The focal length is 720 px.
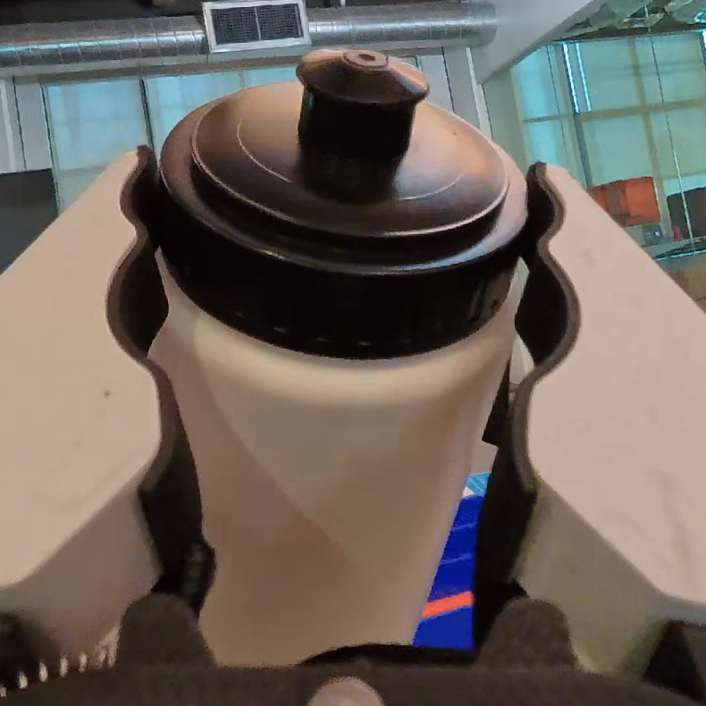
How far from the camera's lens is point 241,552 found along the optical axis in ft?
0.452

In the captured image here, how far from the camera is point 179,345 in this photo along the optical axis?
120mm

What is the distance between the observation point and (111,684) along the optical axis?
0.056m

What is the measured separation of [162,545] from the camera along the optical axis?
0.076 metres

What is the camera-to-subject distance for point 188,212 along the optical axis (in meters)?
0.109

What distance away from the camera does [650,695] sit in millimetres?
57

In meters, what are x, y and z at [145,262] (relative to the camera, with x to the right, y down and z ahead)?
(-0.030, -0.014, 0.101)

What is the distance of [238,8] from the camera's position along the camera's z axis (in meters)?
4.458

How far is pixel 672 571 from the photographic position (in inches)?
2.69

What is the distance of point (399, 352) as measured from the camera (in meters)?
0.115
